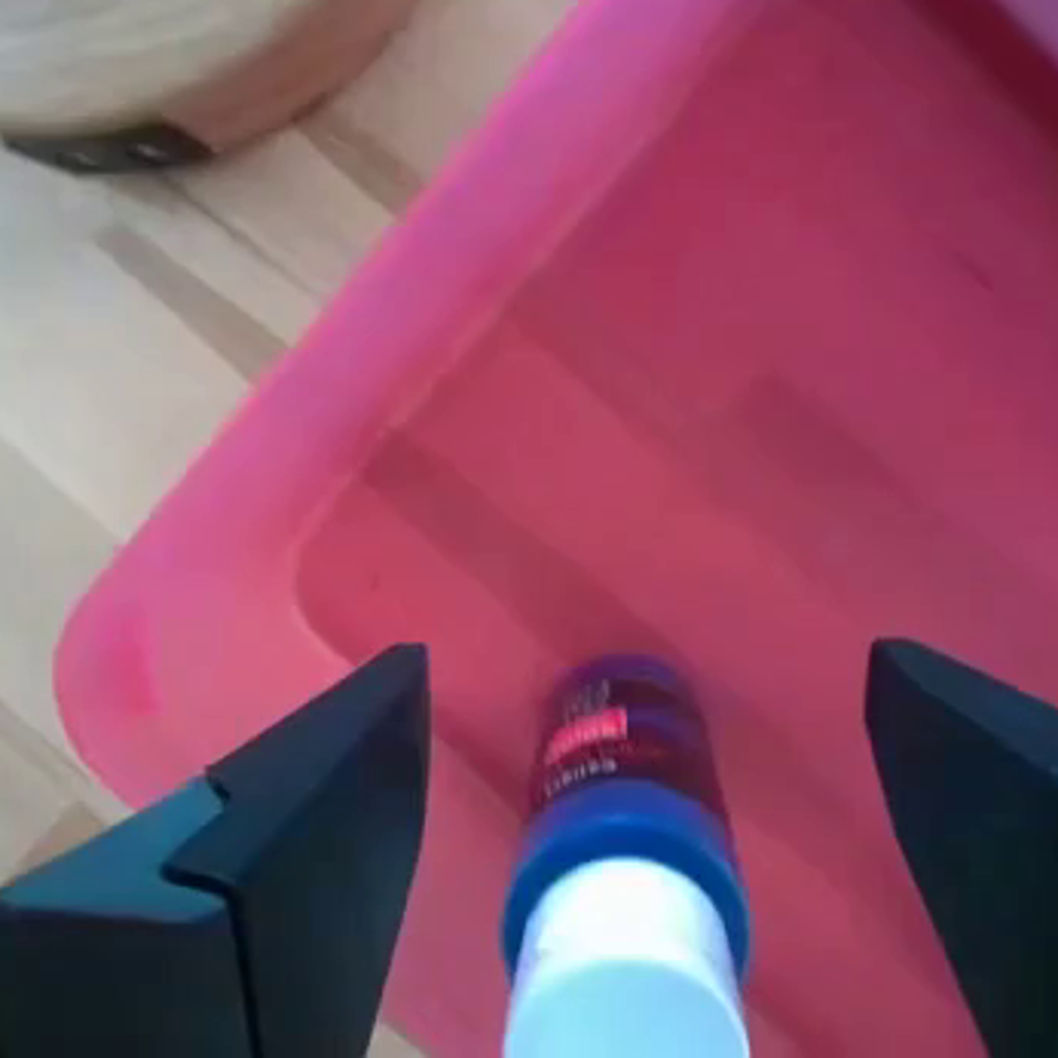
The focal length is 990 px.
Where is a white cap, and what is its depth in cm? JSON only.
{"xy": [625, 980], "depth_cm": 10.8}
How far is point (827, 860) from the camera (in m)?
0.211
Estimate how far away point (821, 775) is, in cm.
20.8
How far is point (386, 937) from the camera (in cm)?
8.6
